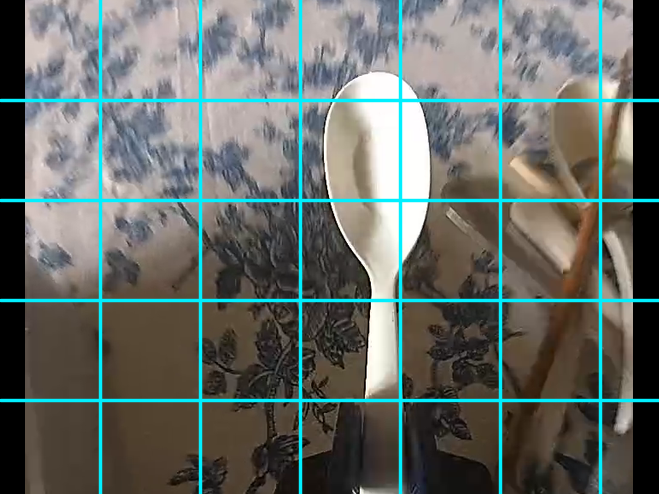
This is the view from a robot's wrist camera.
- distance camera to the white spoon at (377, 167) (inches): 7.5
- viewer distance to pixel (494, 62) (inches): 9.8
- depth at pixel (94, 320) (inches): 7.2
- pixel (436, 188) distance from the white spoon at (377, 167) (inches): 1.1
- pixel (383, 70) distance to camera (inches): 9.8
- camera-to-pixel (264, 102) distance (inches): 9.5
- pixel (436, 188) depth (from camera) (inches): 8.0
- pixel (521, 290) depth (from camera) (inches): 6.9
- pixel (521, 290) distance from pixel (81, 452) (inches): 5.9
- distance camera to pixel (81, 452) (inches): 4.9
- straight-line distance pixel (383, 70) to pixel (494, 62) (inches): 2.3
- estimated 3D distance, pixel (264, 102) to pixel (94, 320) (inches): 4.9
